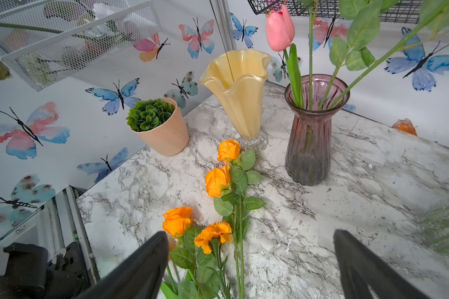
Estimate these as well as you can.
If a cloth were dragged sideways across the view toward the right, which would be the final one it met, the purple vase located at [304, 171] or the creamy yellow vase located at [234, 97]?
the purple vase
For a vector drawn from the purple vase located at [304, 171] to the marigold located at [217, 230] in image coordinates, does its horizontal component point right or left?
left
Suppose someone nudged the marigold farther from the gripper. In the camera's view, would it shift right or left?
left
